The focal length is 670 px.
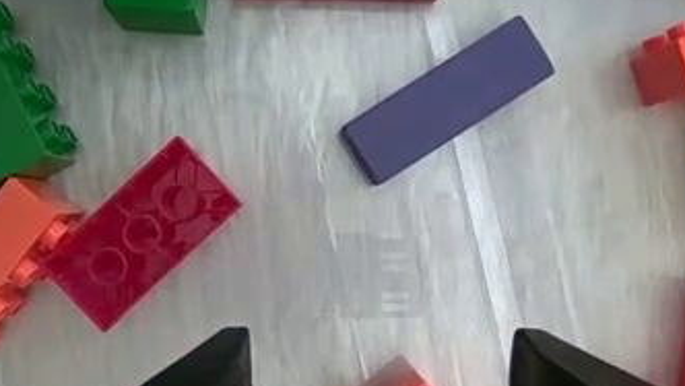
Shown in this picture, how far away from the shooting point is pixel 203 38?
250mm

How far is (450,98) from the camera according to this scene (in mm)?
242

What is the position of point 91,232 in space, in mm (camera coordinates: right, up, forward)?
(-85, -13, 221)

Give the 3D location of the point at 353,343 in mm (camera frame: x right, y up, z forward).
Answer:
(4, -57, 250)

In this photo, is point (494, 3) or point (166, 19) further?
point (494, 3)

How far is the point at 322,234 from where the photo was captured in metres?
0.251

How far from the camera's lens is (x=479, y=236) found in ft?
0.839

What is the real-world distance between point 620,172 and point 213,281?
16.1cm

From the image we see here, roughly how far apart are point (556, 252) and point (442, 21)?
9.8 cm

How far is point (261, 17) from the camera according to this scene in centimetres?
25.2

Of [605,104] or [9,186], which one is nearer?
[9,186]

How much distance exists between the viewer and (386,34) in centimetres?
25.5

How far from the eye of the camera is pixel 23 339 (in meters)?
0.239

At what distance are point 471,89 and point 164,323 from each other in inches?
5.55

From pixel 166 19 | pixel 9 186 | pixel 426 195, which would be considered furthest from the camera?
pixel 426 195

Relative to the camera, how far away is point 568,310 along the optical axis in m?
0.258

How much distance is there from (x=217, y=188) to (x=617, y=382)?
165mm

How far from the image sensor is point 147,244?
0.223 meters

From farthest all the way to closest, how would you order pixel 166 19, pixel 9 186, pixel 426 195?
pixel 426 195
pixel 166 19
pixel 9 186

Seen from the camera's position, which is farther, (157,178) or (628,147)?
(628,147)

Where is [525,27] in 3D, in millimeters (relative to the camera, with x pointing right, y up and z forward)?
(65, 58, 245)

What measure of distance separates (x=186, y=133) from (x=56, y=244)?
0.062m

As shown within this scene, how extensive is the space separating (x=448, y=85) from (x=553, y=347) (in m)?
0.158
